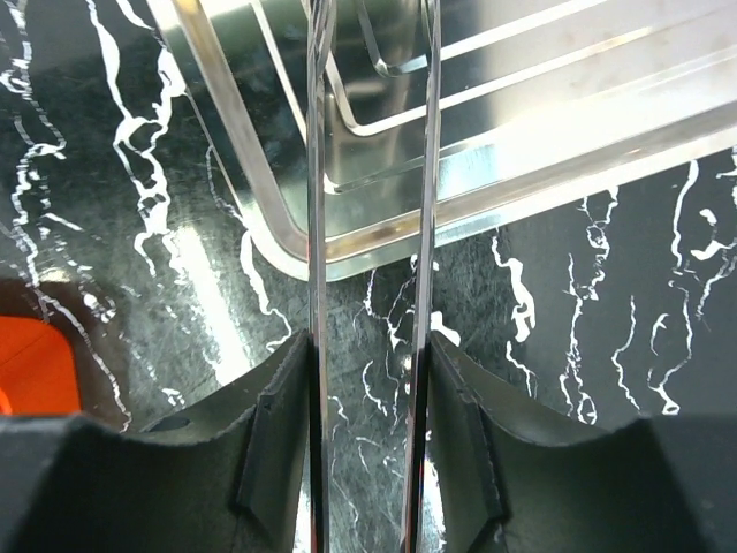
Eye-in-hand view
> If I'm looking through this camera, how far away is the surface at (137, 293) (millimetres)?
248 millimeters.
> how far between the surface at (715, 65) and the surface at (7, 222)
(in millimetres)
366 millimeters.
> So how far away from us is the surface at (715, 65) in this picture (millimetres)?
219 millimeters.
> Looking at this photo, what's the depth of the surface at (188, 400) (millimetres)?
273 millimeters.
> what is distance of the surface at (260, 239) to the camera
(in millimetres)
230 millimeters.
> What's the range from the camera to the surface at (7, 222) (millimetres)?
232 millimeters.
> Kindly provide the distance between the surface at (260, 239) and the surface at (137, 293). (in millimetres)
80 millimeters.
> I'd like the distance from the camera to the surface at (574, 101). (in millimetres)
222 millimeters.
